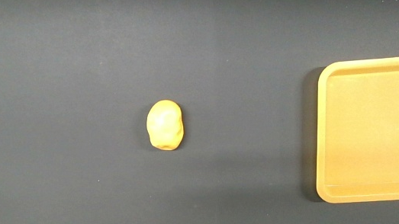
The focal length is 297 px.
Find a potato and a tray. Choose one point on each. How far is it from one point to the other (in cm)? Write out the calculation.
Potato: pixel (165, 126), depth ≈ 52.4 cm
Tray: pixel (363, 130), depth ≈ 56.0 cm
Difference in the image plane ≈ 37.8 cm
Depth difference = 56.0 − 52.4 = 3.6 cm
Distance = √(difference in the image plane² + depth difference²) = √(37.8² + 3.6²) = 38.0 cm
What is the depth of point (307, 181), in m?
0.58
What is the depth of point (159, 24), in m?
0.55
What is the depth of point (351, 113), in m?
0.56
